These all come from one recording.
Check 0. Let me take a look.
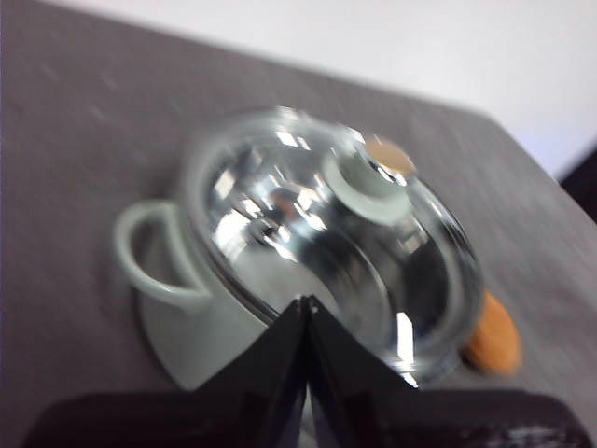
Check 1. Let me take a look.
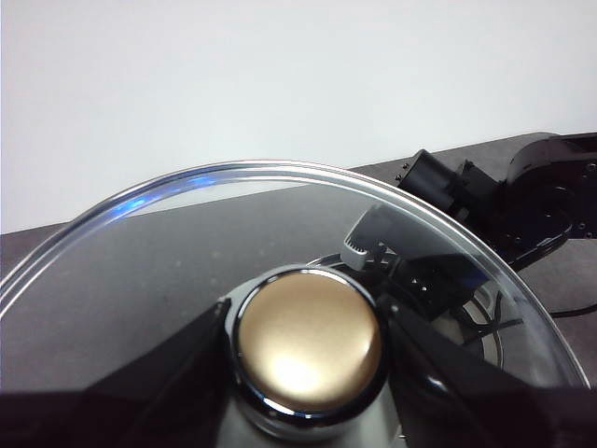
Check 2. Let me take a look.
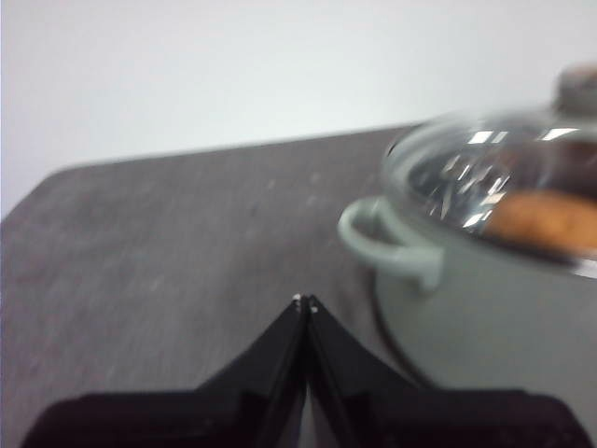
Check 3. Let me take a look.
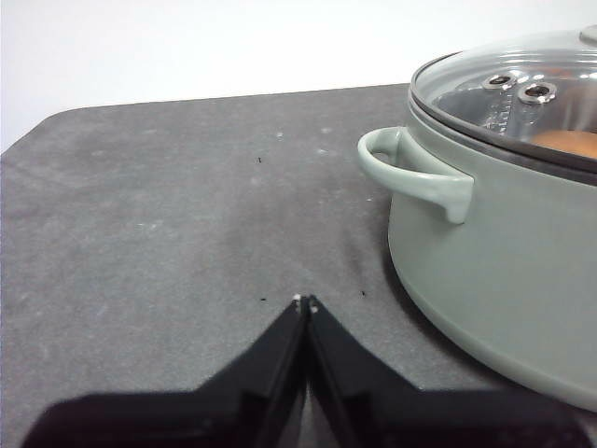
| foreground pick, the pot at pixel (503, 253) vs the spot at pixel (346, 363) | The spot at pixel (346, 363) |
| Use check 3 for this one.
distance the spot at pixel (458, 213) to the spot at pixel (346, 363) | 13 cm |
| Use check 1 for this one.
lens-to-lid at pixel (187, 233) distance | 79 cm |
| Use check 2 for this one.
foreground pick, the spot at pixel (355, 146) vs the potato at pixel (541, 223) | The potato at pixel (541, 223) |
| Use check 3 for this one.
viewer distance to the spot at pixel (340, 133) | 57 cm |
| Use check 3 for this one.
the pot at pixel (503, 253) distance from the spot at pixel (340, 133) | 40 cm |
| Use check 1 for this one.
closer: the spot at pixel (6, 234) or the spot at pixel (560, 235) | The spot at pixel (560, 235) |
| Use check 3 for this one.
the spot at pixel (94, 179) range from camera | 48 cm |
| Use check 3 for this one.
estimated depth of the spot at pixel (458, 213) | 20 cm |
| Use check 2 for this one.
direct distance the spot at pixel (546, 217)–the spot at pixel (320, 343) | 24 cm |
